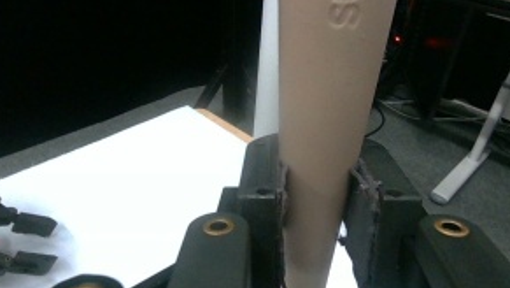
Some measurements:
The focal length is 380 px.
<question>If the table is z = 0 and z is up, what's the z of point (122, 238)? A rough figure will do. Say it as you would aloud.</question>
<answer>Zero inches.</answer>
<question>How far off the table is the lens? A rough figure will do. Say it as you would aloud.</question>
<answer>Fifteen inches.</answer>
